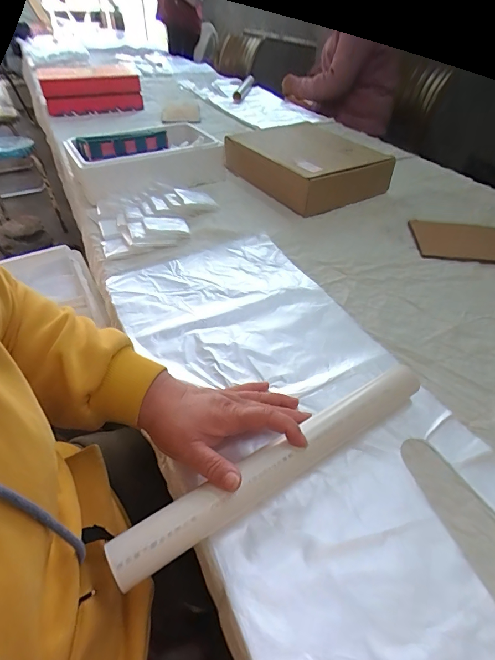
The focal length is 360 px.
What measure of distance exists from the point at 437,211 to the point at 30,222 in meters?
1.668

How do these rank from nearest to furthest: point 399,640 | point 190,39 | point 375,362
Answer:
1. point 399,640
2. point 375,362
3. point 190,39

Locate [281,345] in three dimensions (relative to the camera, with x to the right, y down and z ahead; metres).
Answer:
(0.047, 0.022, 0.499)

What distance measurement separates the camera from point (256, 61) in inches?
93.16

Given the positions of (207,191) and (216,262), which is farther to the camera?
(207,191)

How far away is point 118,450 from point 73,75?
4.715ft

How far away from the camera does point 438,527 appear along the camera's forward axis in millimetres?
337

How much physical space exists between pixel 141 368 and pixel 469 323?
46.1 cm

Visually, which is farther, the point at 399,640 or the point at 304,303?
the point at 304,303

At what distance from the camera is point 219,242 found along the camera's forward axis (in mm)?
680

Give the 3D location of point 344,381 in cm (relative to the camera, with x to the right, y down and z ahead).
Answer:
(12.0, 6.5, 45.4)

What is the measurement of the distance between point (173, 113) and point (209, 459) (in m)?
1.339

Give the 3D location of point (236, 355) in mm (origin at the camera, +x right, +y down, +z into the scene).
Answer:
(-15, 34, 486)

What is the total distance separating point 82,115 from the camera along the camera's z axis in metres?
1.267

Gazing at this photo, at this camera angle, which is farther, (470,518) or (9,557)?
(470,518)

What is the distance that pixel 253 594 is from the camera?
29.3 cm

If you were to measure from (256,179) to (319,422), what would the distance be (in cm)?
65.2

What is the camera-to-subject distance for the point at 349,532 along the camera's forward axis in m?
0.332

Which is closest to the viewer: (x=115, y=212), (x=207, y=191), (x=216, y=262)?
(x=216, y=262)

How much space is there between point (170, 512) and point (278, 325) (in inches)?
11.60

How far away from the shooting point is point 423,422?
0.412 meters

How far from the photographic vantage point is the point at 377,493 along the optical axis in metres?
0.359

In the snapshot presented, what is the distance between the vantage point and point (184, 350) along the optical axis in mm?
486
